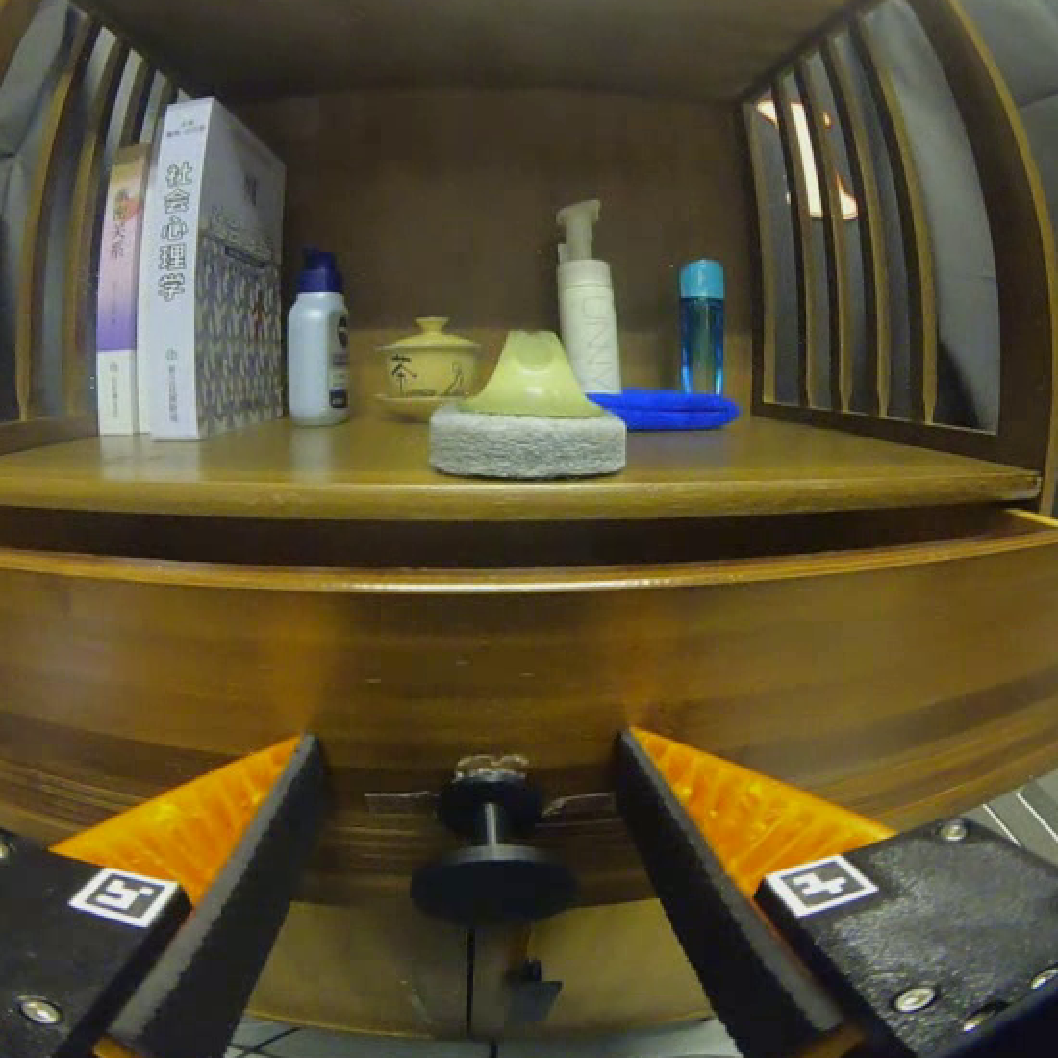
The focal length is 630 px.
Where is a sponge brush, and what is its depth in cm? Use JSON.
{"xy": [481, 445], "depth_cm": 21.8}
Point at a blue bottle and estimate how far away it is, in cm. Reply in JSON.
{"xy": [703, 276], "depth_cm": 42.7}
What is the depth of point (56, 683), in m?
0.139
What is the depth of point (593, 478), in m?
0.227
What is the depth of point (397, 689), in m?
0.138
